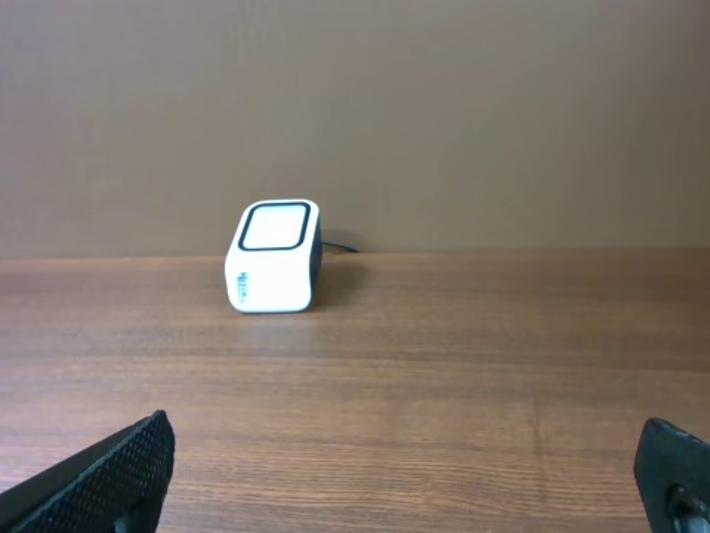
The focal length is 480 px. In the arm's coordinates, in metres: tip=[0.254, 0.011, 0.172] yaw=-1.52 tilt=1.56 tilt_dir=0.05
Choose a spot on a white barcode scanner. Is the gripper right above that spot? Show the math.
White barcode scanner: pixel (272, 258)
Where the gripper would land: below the image
Offset right in the image ≈ -0.143 m
Offset up in the image ≈ 0.376 m
Image right, in the arm's axes = (cos(yaw), sin(yaw)) = (cos(-1.52), sin(-1.52)) = (0.051, -0.999)
Image up, in the arm's axes = (-sin(yaw), cos(yaw)) = (0.999, 0.051)
Move = offset right × image right + offset up × image up = -0.143 × (0.051, -0.999) + 0.376 × (0.999, 0.051) = (0.368, 0.162) m
Goal = tip + move = (0.254, 0.011) + (0.368, 0.162) = (0.622, 0.173) m
Distance to move = √(0.368² + 0.162²) = 0.402 m
Lined up (within 0.02 m)? 0.402 ≥ 0.02, so no
